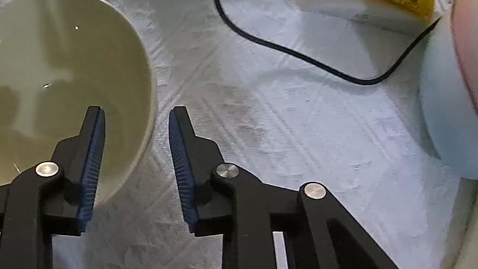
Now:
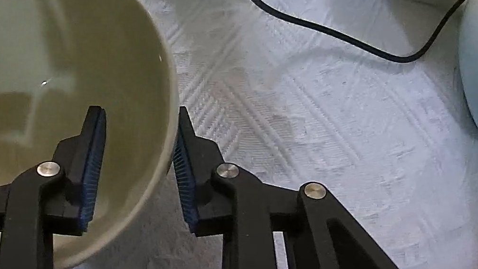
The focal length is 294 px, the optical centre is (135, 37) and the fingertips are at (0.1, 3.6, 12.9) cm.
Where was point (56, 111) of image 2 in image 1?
[53, 112]
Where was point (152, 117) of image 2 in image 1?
[136, 122]
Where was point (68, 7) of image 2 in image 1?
[68, 24]
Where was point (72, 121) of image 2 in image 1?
[70, 121]
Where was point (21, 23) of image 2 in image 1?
[22, 35]
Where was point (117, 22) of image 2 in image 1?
[110, 38]
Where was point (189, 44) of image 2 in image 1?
[169, 59]
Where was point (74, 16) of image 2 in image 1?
[72, 32]
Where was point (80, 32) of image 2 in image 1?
[77, 45]
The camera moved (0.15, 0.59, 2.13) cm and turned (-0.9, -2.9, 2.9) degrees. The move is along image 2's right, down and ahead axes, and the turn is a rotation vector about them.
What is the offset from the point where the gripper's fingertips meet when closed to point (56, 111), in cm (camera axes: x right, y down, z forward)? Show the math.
Match in image 1: (53, 112)
Lens distortion: too large to triangulate
Depth ≈ 15.1 cm
Right of the camera ≈ -4.3 cm
Down from the camera ≈ 4.0 cm
Offset = (right, down, depth) − fingertips = (-4.3, 4.0, 15.1) − (0.1, 3.6, 12.9) = (-4.4, 0.4, 2.2) cm
Would closing now pinch that exact spot? no
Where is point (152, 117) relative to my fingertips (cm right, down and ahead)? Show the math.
Match in image 1: (136, 122)
Lens distortion: small
Without the rotation = (136, 122) rotated by (0.9, 2.9, -2.9) degrees = (155, 117)
Parallax in x = 155 − 152 = 3 px, too small to triangulate
Depth ≈ 11.5 cm
Right of the camera = (x − centre x) × depth / focal length = (152 − 135) × 11.5 / 294 = 0.7 cm
Down from the camera = (y − centre y) × depth / focal length = (117 − 37) × 11.5 / 294 = 3.1 cm
Offset = (right, down, depth) − fingertips = (0.7, 3.1, 11.5) − (0.1, 3.6, 12.9) = (0.6, -0.5, -1.4) cm
Would closing now pinch that exact spot? yes
